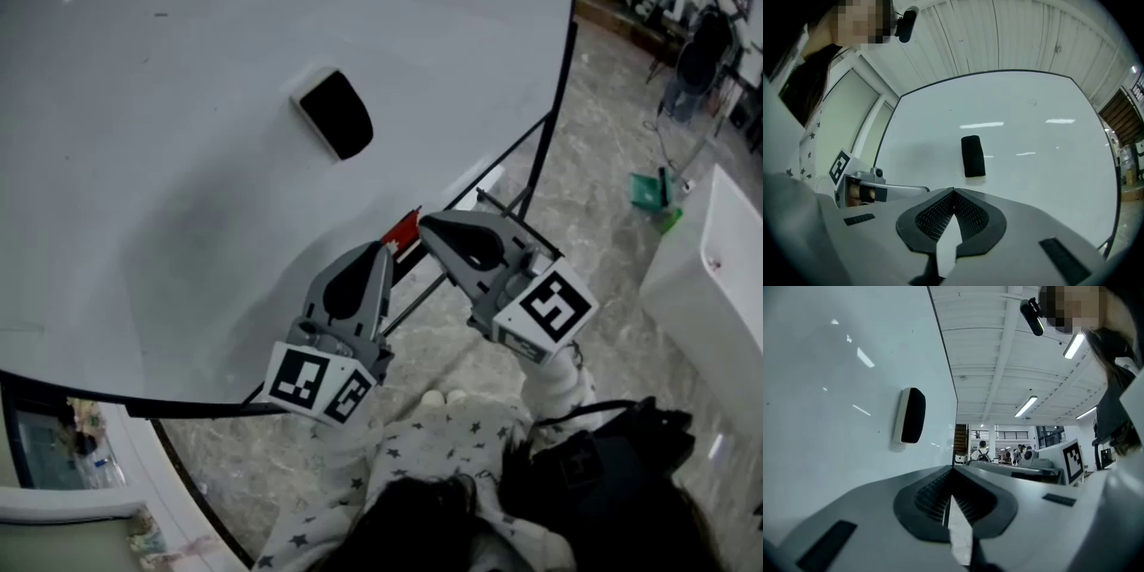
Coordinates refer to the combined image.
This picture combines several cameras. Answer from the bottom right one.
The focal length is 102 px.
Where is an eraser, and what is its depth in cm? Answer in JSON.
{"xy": [912, 414], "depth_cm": 19.4}
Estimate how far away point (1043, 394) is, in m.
2.40
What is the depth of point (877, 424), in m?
0.14
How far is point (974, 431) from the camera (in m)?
4.80
